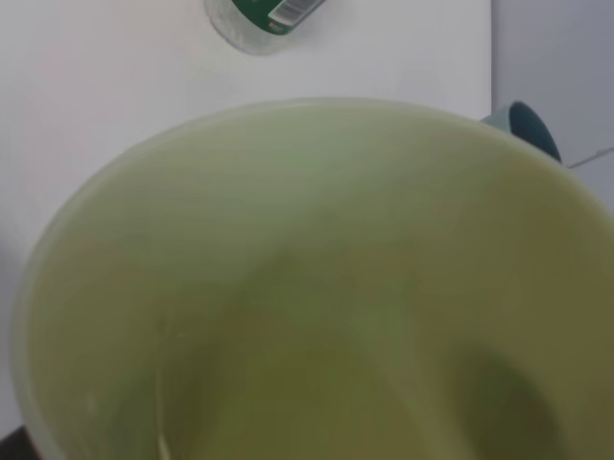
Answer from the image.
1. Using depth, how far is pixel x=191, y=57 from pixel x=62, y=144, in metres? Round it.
0.11
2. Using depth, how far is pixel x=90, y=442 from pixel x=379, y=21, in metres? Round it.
0.53
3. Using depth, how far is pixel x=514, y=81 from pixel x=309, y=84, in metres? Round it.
0.31
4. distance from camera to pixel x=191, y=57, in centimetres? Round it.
36
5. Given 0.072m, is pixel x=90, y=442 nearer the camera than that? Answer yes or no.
no
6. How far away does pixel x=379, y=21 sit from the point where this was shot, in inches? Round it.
22
